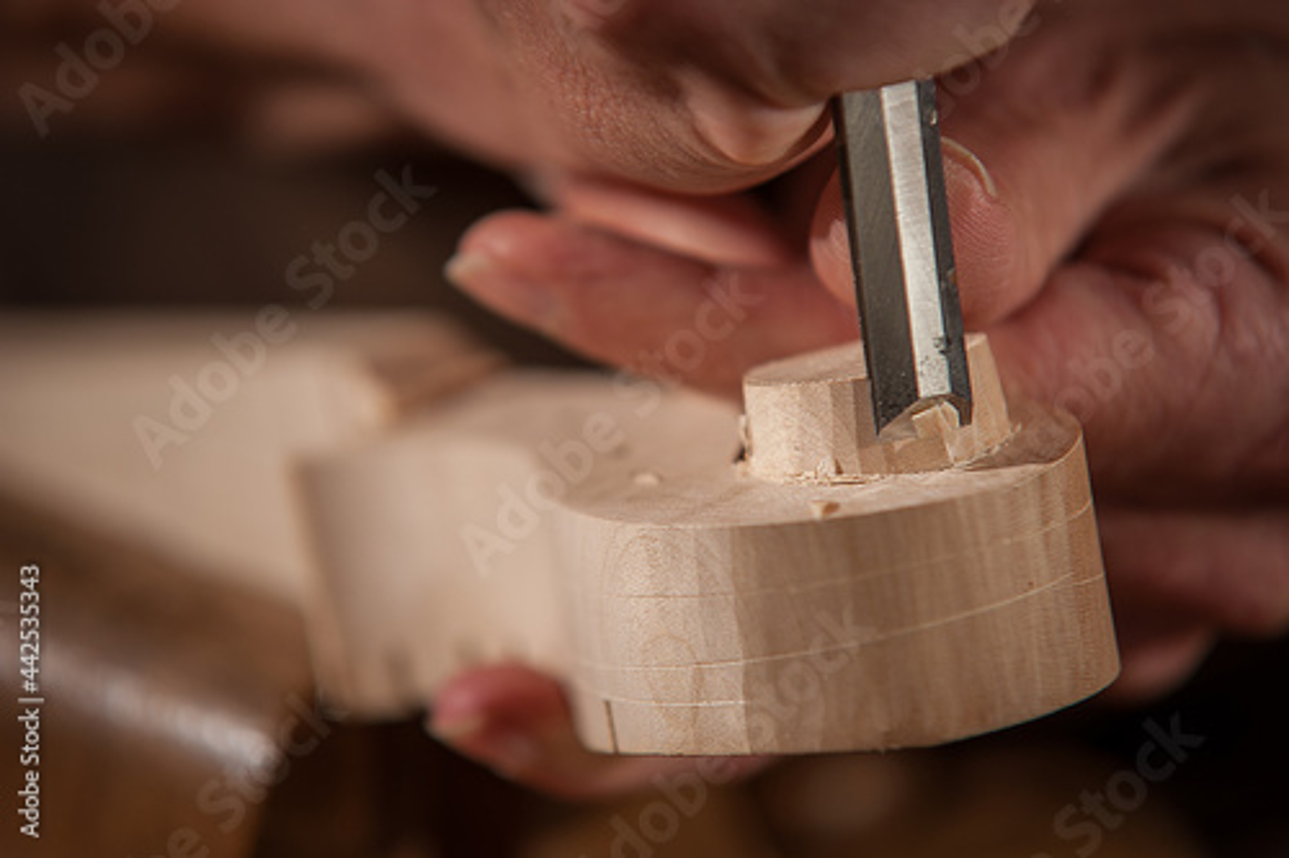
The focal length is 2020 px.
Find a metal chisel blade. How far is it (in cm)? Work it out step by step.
Position in the image: (903, 248)
Opposite edges: (882, 88), (921, 408)
Size in the image = sqrt((921 - 882)^2 + (408 - 88)^2) = 322 px
Real size ≈ 3.8 cm
Distance = focal length * real size / size in the image = 2020 * 3.8 / 322 = 23.8 cm
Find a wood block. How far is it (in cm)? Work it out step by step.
Position in the image: (723, 562)
Opposite edges: (320, 539), (1102, 578)
Size in the image = sqrt((1102 - 320)^2 + (578 - 539)^2) = 783 px
Real size ≈ 9.5 cm
Distance = focal length * real size / size in the image = 2020 * 9.5 / 783 = 24.5 cm
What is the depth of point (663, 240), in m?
0.297
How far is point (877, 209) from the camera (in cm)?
23.8
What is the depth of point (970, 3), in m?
0.217
